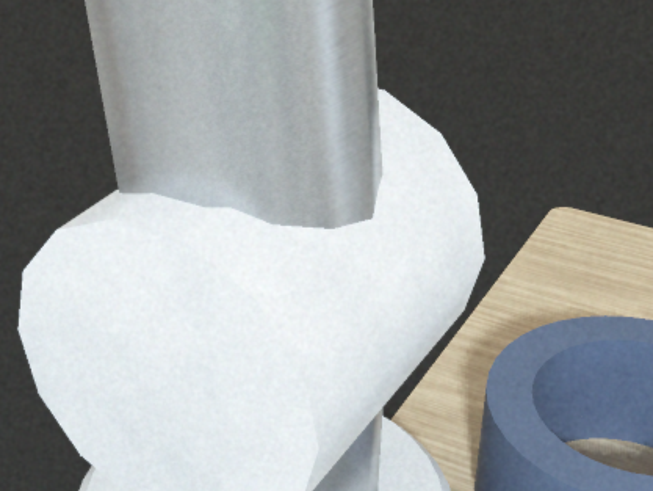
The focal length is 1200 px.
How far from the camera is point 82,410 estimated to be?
0.338 metres

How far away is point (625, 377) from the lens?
0.462m

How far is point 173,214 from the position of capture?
0.299 meters

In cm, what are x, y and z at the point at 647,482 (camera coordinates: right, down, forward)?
(10.3, 7.6, 38.6)

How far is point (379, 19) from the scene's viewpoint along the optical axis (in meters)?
0.881

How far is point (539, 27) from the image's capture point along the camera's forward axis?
873 mm

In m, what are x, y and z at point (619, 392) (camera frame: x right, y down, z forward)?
(0.113, 0.057, 0.466)

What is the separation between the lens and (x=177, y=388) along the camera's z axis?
0.313 metres

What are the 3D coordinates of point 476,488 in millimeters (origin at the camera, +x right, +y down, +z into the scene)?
(55, 90, 441)

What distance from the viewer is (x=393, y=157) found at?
0.346 metres

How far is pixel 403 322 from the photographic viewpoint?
0.331 m

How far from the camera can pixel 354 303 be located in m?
0.310
